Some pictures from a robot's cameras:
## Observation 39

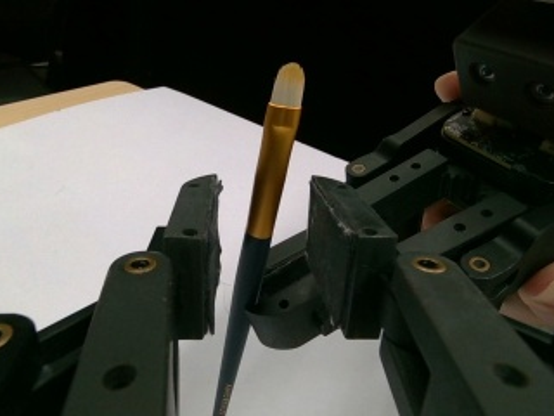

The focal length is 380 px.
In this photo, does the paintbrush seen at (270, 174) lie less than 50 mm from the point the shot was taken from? No
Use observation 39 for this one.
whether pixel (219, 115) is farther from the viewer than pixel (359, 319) Yes
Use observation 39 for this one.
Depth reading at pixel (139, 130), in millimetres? Around 451 mm
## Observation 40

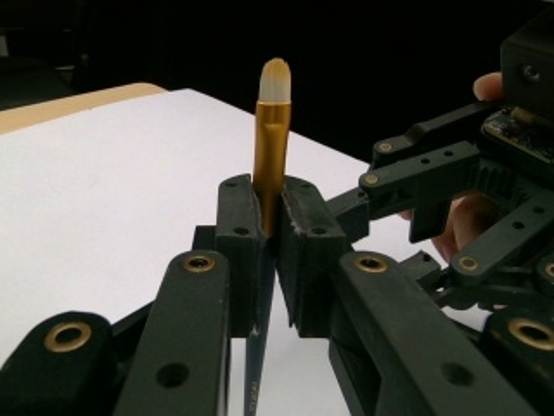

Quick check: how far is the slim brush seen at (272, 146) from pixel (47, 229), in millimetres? Around 262 mm
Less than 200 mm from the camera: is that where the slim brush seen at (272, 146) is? Yes
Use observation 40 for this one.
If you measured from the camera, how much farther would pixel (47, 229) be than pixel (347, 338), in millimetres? Around 208 mm
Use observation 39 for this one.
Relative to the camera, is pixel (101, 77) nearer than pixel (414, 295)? No
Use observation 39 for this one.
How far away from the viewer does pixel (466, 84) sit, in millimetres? Around 147 mm
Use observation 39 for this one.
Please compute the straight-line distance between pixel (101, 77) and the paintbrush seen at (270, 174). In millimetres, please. Around 1518 mm
